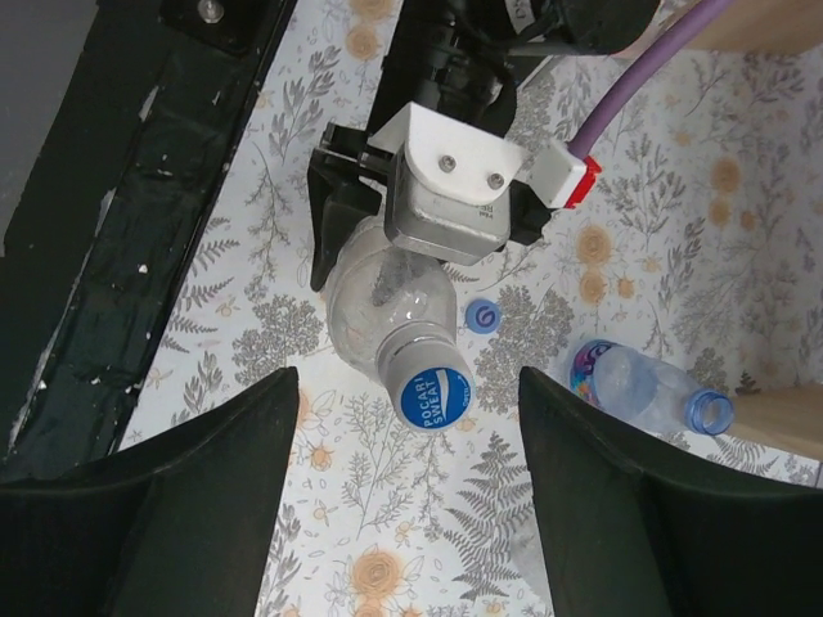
Looking through the camera, how would the blue cap at (484,315) have to move, left/right, up/down and forward/back, to end up at the bottle at (390,295)?
a. right by 74 mm, up by 9 mm, back by 256 mm
b. left by 74 mm, up by 9 mm, back by 256 mm
b.
Looking at the blue cap at (484,315), would the blue label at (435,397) have to come closer to the camera or go farther from it to end up there?
a. closer
b. farther
b.
Is the blue label sitting within 50 mm of the gripper's centerline?
a. No
b. Yes
b.
